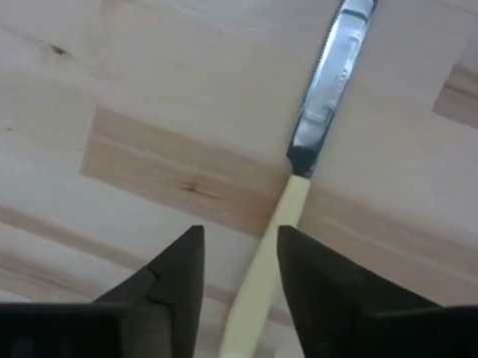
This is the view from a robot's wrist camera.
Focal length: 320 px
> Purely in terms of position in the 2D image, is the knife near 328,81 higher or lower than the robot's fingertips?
Higher
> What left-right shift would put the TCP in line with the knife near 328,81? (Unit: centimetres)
4.2 centimeters to the right
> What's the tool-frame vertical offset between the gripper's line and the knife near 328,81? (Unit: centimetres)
4.7 centimeters up
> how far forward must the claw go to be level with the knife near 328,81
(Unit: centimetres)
About 5.5 centimeters
